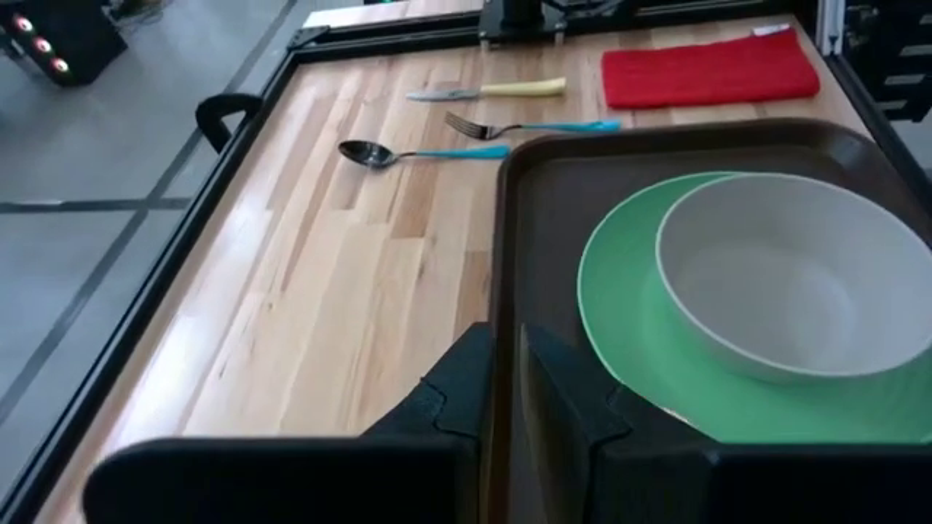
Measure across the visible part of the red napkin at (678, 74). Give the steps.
Real size ≈ 23.9 cm
Endpoints: (603, 82), (809, 62)
Apparent size = √((809 - 603)² + (82 - 62)²) = 207 px
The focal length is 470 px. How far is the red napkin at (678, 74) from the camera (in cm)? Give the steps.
Distance from the camera = focal length × real size / apparent size = 470 × 23.9 / 207 = 54.3 cm
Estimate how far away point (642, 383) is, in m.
0.340
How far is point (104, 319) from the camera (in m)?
1.606
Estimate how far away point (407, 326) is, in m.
0.430
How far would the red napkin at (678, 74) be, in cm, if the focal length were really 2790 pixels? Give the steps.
Distance from the camera = focal length × real size / apparent size = 2790 × 23.9 / 207 = 322.1 cm
